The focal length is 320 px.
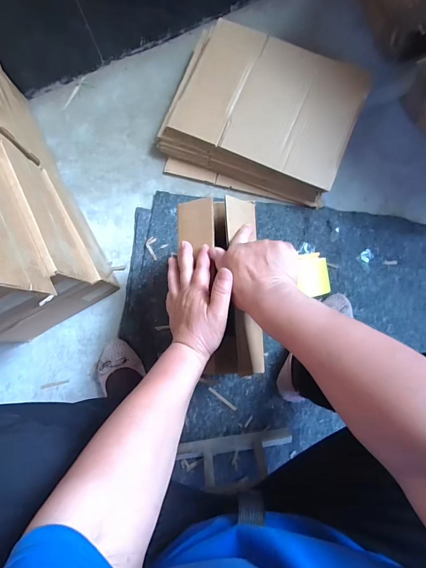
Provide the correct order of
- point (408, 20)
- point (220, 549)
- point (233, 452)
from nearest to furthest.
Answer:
1. point (220, 549)
2. point (233, 452)
3. point (408, 20)

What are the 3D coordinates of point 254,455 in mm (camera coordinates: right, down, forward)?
(83, 343, 644)

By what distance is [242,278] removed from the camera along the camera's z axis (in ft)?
1.255

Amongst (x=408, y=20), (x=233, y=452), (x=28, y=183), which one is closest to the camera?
(x=28, y=183)

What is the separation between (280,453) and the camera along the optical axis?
2.164 ft

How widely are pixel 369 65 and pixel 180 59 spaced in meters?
0.484

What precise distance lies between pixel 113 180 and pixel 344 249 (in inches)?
22.09

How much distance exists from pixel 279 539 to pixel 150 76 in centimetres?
92.0

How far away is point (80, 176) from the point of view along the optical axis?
0.769 meters

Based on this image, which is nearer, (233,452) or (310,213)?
(233,452)

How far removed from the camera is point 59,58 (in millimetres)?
756

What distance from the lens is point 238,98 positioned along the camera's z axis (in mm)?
724

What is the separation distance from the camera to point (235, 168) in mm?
727

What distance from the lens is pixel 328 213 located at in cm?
73.7

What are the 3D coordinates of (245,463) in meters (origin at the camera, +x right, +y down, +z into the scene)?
(0.066, 0.370, 0.666)

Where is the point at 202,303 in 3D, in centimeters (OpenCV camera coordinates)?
(-1.3, 2.4, 40.2)

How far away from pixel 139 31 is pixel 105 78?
13.5 cm

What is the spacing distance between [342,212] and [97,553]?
736 mm

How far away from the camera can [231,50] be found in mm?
719

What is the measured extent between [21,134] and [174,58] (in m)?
0.431

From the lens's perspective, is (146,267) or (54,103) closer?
(146,267)

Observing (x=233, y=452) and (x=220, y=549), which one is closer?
(x=220, y=549)

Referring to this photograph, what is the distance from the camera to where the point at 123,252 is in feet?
2.437
